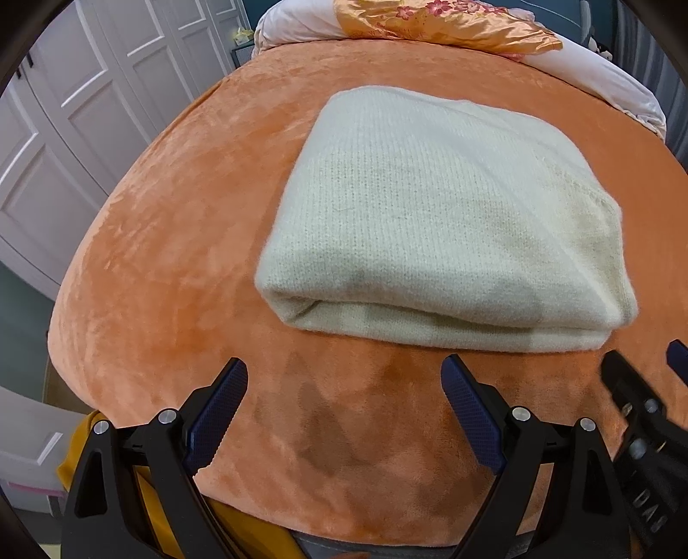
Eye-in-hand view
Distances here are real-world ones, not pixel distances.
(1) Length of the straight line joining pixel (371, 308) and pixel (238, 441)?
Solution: They're about 0.118 m apart.
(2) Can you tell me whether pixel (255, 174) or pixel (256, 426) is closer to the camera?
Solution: Pixel (256, 426).
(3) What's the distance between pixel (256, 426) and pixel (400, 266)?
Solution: Around 0.126 m, point to point.
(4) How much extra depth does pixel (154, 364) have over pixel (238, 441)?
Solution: It's 0.025 m farther away.
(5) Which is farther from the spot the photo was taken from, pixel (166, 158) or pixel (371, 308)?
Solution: Pixel (166, 158) is the farther one.
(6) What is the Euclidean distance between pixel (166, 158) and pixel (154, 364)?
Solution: About 0.339 m, straight-line.
